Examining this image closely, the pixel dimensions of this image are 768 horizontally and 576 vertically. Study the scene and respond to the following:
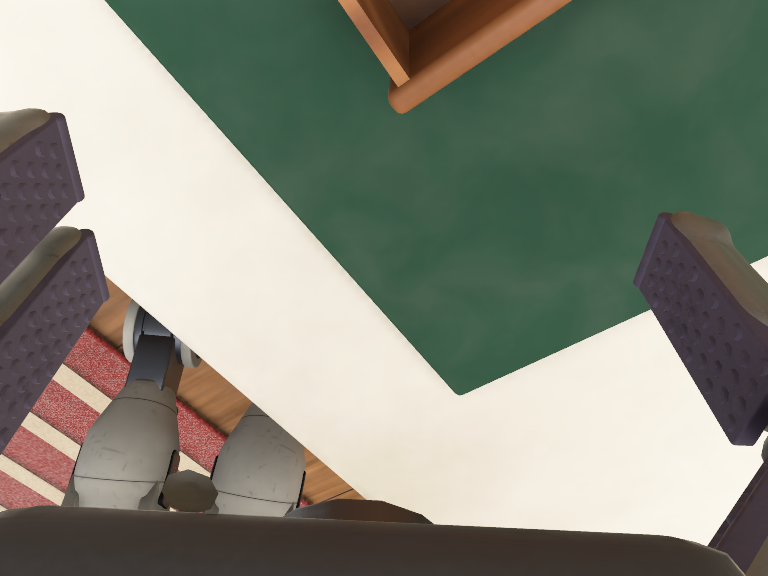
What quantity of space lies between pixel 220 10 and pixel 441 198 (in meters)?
0.115

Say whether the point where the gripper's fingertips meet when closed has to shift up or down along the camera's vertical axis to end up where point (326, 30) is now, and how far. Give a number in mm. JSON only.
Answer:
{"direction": "up", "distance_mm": 84}

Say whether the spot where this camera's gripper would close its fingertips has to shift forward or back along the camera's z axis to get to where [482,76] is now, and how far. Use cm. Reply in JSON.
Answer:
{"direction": "forward", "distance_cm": 10.5}

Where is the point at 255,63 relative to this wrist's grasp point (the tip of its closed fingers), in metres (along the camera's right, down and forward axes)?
(-0.047, -0.075, 0.105)

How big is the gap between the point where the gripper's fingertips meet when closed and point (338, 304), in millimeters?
186

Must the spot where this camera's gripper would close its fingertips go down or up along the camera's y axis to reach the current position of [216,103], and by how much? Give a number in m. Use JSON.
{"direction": "up", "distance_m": 0.062}

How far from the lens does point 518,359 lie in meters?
0.324

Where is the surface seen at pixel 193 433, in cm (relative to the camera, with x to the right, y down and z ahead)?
(-47.0, 35.9, 150.1)

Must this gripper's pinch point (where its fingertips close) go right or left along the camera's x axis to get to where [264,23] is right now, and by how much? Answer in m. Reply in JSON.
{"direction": "left", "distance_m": 0.042}

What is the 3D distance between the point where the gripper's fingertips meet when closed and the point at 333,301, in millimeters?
185

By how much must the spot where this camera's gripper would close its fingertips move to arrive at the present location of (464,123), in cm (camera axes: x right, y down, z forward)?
(3.6, -5.5, 11.7)

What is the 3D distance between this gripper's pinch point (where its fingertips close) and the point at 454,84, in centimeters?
13.1

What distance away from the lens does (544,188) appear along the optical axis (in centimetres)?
26.5

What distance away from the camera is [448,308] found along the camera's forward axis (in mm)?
305

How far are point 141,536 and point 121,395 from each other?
2.521 feet

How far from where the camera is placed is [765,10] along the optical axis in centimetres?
22.1

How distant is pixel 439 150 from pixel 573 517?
0.290 m

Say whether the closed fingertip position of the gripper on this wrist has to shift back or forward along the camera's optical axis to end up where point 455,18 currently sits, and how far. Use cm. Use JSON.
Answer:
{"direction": "forward", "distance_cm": 5.9}

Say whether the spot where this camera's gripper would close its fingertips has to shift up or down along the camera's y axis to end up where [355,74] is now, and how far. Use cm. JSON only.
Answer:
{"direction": "up", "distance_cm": 7.1}

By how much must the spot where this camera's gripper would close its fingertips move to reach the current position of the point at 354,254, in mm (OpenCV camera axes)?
(-11, -3, 156)
